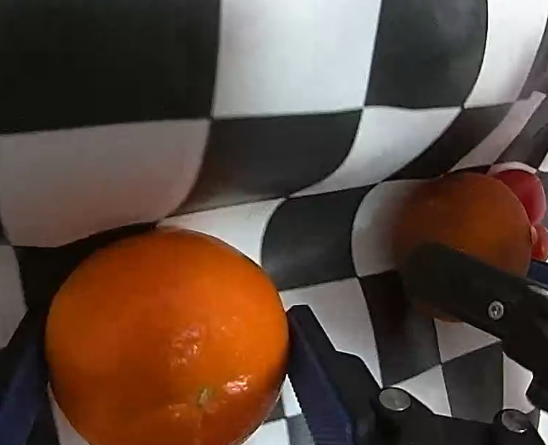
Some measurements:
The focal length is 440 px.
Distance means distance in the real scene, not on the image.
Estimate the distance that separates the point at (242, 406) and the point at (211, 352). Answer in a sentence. The point at (211, 352) lies at a distance from the point at (242, 406) of about 1.5 cm.
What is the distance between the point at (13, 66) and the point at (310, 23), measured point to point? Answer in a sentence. The real-world distance between the point at (13, 66) and the point at (310, 23) is approximately 6.4 cm.
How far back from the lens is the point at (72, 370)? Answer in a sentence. Measured from the camera, the point at (72, 370) is 8.4 cm away.
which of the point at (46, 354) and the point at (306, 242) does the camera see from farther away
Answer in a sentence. Measured from the camera, the farther of the point at (46, 354) and the point at (306, 242) is the point at (306, 242).
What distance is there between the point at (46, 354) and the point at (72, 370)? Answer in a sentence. Measured in 3D, the distance from the point at (46, 354) to the point at (72, 370) is 1.1 cm.
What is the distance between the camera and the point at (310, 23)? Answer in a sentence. From the viewpoint of this photo, the point at (310, 23) is 9.1 cm away.
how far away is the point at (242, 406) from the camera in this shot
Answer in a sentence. From the lens, the point at (242, 406) is about 9.0 cm away.
